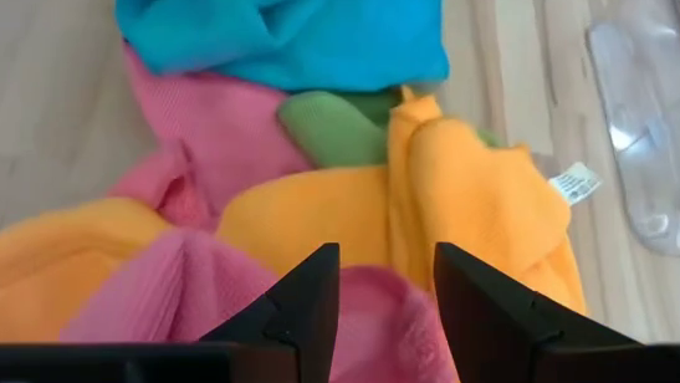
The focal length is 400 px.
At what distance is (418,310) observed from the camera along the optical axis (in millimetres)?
129

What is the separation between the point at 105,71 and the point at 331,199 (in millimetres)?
170

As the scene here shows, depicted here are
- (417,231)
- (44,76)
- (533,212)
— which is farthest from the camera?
(44,76)

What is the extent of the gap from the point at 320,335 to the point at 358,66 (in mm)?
231

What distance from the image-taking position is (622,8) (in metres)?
0.41

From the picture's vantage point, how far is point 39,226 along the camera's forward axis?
0.18m

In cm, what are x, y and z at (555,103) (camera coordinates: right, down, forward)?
(18.4, -7.5, 33.4)

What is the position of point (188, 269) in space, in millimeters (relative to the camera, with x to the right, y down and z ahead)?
(-42, 22, 114)

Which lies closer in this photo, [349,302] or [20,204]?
[349,302]

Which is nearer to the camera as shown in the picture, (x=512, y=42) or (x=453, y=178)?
(x=453, y=178)

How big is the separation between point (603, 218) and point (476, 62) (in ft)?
0.52

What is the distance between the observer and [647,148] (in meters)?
0.34

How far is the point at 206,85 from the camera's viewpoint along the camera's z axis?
0.24 meters

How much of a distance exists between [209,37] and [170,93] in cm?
3.9

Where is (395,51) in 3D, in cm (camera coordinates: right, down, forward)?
(4.3, -10.6, 30.2)

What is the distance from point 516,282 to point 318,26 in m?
0.25

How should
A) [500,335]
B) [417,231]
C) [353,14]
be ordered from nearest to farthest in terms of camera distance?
[500,335] → [417,231] → [353,14]

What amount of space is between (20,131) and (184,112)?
8.5 centimetres

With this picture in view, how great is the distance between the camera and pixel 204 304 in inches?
4.48

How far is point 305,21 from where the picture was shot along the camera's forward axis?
0.28m

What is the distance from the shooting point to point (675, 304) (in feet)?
0.96

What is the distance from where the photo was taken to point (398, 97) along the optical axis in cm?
26.7

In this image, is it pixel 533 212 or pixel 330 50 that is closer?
pixel 533 212
